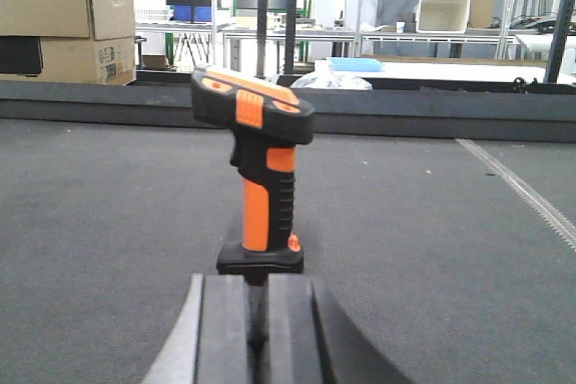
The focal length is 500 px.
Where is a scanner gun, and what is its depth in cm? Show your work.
Position in the image: (260, 168)
Opposite edges: (252, 77), (252, 266)
Size in the image = 266 - 77 = 189 px
True size: about 16.2 cm
Depth = focal length * true size / size in the image = 500 * 16.2 / 189 = 42.9 cm
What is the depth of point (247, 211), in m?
0.436
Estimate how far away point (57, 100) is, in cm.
100.6
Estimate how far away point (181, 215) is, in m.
0.589
